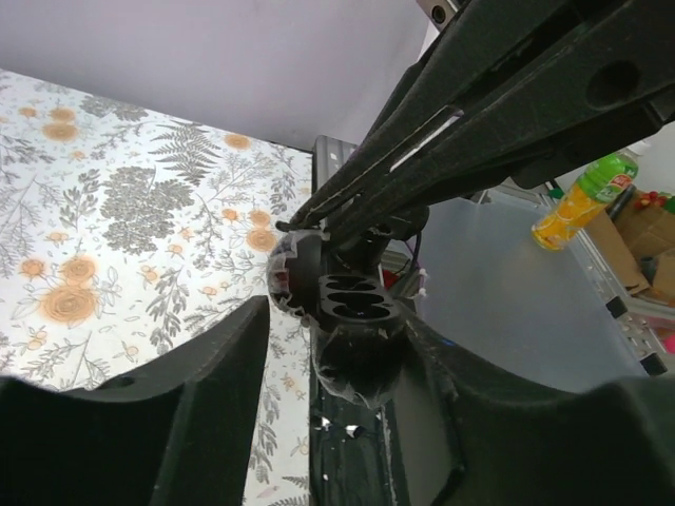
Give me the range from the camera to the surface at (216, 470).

approx. 8.5 cm

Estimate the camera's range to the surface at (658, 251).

approx. 177.5 cm

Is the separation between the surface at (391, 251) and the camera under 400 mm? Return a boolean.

false

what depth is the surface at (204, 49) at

approx. 61.8 cm

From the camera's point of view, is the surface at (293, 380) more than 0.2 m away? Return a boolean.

true

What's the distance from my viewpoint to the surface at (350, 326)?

approx. 9.9 cm

